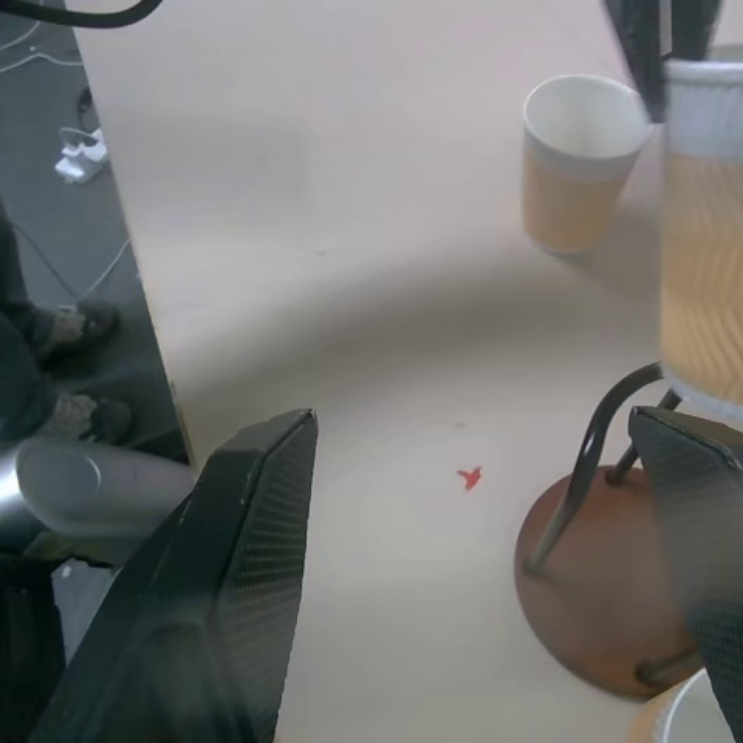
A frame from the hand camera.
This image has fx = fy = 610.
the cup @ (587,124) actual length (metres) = 0.101
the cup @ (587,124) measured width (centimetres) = 6.0
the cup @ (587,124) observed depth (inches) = 13.8
